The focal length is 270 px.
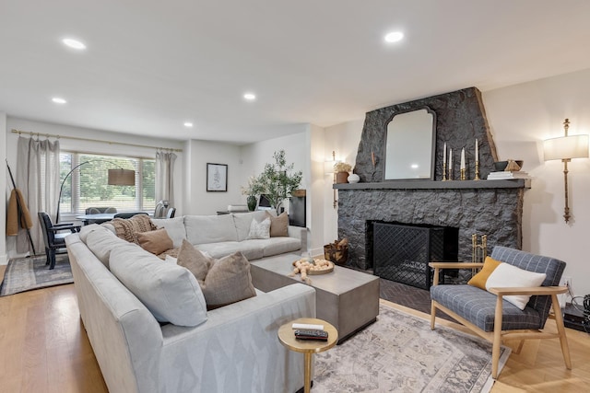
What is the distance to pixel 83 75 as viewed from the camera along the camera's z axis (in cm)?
300

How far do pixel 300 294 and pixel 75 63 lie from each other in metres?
3.13

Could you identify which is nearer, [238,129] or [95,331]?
[95,331]

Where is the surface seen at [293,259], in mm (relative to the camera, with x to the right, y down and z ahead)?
(-17, 758, 3324)

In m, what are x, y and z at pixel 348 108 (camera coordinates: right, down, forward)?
(0.83, -1.36, 4.23)

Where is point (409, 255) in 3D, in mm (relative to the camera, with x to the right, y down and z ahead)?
(1563, 803, 3744)

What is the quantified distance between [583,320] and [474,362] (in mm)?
1428

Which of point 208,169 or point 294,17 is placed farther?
point 208,169

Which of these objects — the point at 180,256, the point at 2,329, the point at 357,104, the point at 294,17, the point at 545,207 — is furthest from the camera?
the point at 357,104

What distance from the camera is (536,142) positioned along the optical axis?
316cm

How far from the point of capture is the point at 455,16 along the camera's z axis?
200 centimetres

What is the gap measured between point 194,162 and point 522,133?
606cm

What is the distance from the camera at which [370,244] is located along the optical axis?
4.53 m

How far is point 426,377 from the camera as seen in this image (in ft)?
6.08

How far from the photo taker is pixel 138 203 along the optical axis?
621cm

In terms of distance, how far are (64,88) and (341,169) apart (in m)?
4.00

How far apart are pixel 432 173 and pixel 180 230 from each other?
3616 mm

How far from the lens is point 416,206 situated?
3830mm

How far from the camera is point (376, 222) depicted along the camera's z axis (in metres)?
4.27

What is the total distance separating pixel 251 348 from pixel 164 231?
2692 mm

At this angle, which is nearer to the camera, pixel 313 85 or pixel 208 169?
pixel 313 85

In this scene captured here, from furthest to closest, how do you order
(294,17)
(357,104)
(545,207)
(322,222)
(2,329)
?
(322,222) > (357,104) > (545,207) > (2,329) > (294,17)

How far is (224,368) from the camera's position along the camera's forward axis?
4.30 ft
